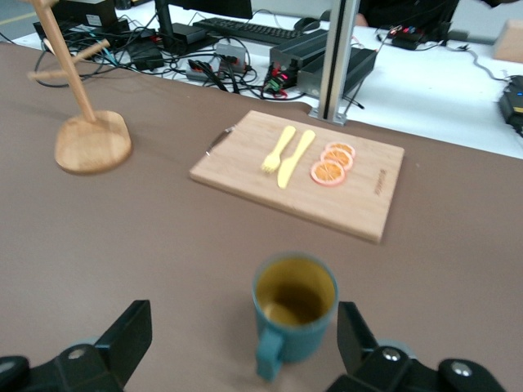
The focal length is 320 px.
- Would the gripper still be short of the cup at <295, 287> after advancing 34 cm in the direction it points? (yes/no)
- no
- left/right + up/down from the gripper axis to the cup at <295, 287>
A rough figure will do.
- Move 5 cm right and 5 cm down.
